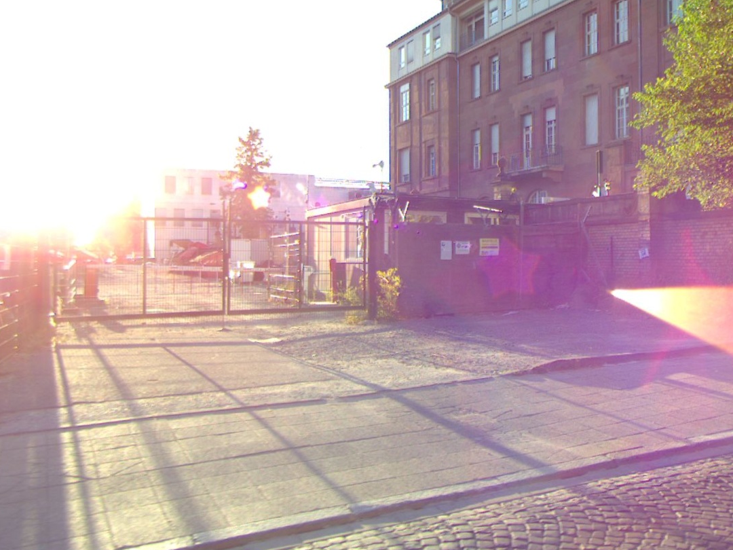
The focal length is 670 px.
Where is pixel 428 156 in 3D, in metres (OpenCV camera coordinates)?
(4.53, -8.22, 47.60)

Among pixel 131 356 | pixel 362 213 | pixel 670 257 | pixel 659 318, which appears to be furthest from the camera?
pixel 362 213

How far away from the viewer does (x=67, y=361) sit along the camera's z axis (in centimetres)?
958

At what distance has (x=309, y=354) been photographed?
10620mm

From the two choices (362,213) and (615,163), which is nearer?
(362,213)

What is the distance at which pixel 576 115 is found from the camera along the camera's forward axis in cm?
3390

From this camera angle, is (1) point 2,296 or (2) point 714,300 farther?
(2) point 714,300

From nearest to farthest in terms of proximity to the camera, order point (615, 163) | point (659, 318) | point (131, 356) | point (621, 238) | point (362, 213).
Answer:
1. point (131, 356)
2. point (659, 318)
3. point (621, 238)
4. point (362, 213)
5. point (615, 163)

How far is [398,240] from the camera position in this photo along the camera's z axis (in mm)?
15150

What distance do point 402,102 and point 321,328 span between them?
39346mm

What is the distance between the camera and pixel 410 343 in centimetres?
1113

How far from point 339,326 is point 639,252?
7418mm

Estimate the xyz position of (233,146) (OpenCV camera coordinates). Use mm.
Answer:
(-12765, -12094, 66081)

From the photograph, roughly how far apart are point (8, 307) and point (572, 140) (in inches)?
1181

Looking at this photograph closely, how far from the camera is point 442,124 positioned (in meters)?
45.1

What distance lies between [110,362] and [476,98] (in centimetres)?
3649

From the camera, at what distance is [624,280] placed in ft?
53.8

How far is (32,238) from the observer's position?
12264mm

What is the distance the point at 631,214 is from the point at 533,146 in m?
21.8

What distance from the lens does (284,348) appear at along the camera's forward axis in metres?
11.2

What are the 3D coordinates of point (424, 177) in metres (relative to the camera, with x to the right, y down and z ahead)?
(4.20, -6.72, 47.45)

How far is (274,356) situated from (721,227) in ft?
32.8

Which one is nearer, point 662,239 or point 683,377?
point 683,377
